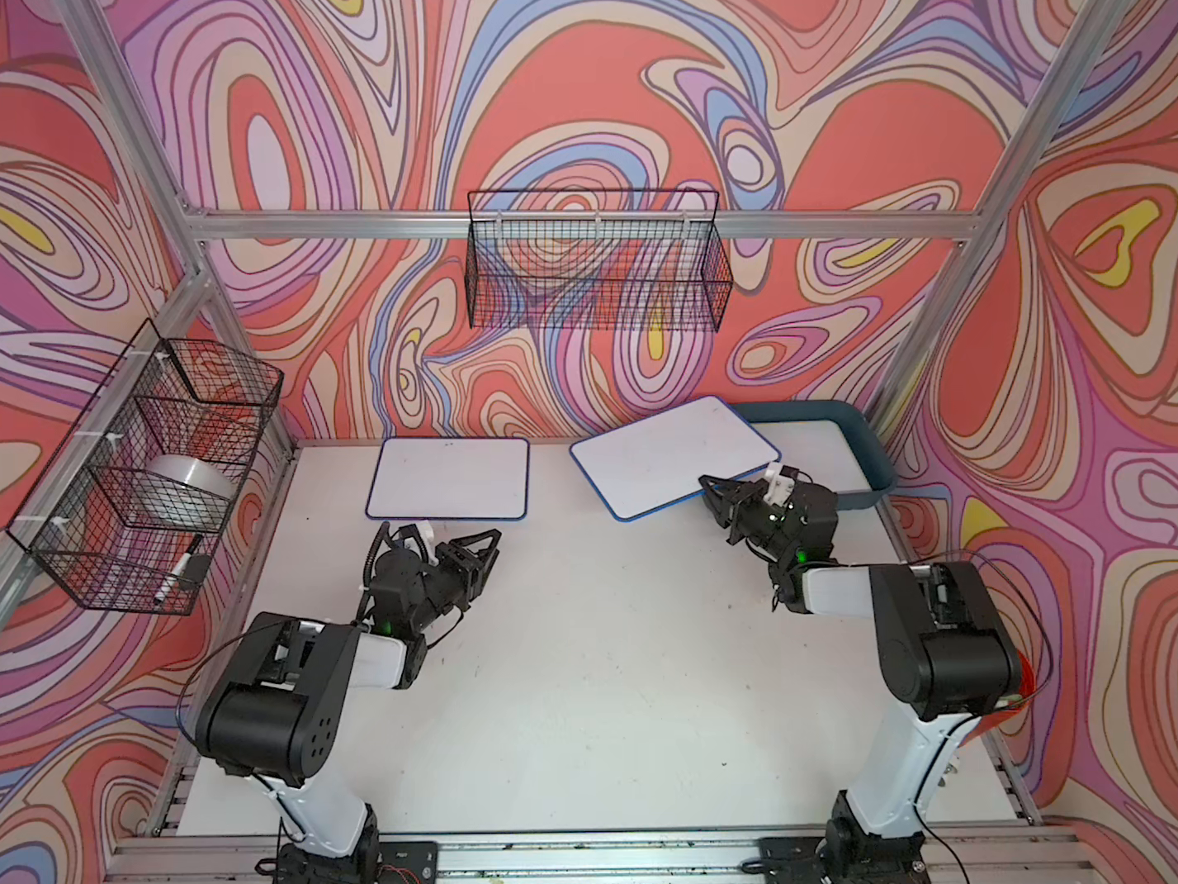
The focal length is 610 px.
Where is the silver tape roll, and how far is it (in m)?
(194, 491), 0.707 m
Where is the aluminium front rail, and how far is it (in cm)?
(147, 880), 75.9 cm
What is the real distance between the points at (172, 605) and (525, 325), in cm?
69.5
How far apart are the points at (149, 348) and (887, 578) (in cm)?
92.4
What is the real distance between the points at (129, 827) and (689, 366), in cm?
112.3
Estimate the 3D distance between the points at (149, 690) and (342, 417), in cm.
58.7
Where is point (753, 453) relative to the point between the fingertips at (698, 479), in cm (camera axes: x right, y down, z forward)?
10.9, -4.6, 6.7
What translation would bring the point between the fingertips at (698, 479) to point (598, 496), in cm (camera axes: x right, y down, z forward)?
-15.7, 2.6, 1.1
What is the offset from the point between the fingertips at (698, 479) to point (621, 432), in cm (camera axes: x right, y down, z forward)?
-10.9, -8.7, 11.2
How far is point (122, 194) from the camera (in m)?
0.80
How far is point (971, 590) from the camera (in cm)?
55.5
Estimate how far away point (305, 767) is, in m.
0.47
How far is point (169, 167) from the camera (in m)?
0.84
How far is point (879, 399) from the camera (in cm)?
117.0
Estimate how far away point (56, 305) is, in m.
0.69
